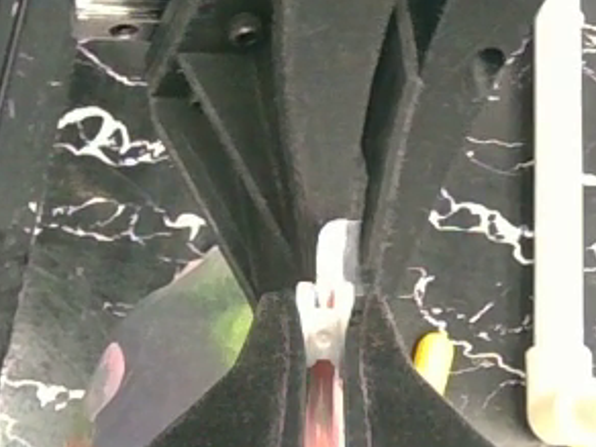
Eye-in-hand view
Input: Say how far point (535,241) is from point (107,192). (in cm) Use a full sentence.
Output: A straight line from point (535,241) to point (107,192) would be 23.0 centimeters long.
Input: Report the depth value at point (107,192). (in cm) Use a full sentence.
Output: The estimated depth of point (107,192) from the camera is 46.1 centimeters.
Input: Find the depth of point (41,299). (in cm) Use a full sentence.
Output: Point (41,299) is at a depth of 44.7 centimeters.
Input: How far is point (98,280) from me, looking through this camera? (in cm) Use a full sentence.
Output: From the lens, point (98,280) is about 45.2 centimeters away.
Input: Work out how far point (523,76) is from the camera's viewpoint. (in cm) Use a full sentence.
Output: Measured from the camera, point (523,76) is 51.0 centimeters away.
Input: Tell me the distance between the camera and point (535,241). (in cm) Use a full sentence.
Output: In this image, the depth of point (535,241) is roughly 48.0 centimeters.
Input: From this vantage point, how far off is point (129,94)? (in cm) Use a full sentence.
Output: Looking through the camera, point (129,94) is about 47.3 centimeters away.
Input: I want to know how far point (523,388) is from the camera. (in cm) Use a full sentence.
Output: Judging by eye, point (523,388) is 47.2 centimeters from the camera.
